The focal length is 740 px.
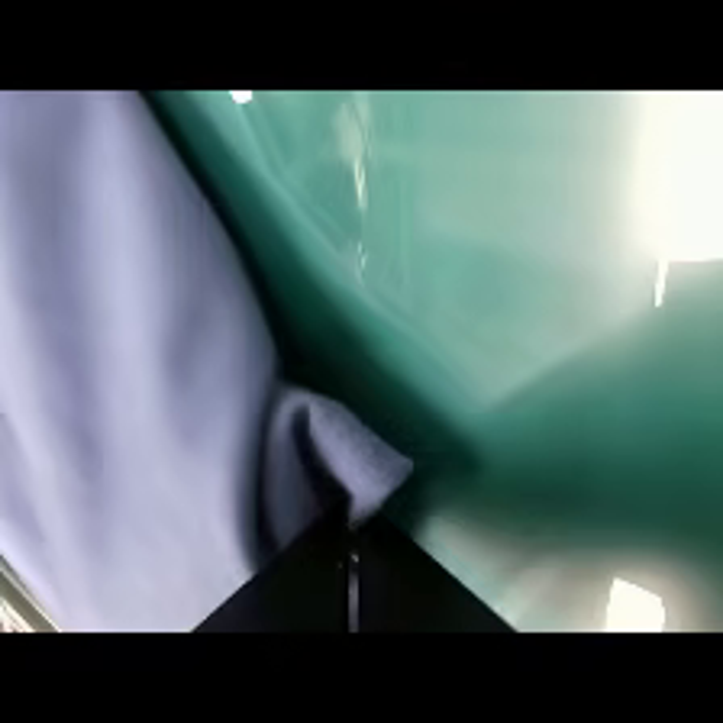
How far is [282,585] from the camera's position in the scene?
12.1cm

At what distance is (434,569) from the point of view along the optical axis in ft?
0.413

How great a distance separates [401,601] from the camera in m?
0.116
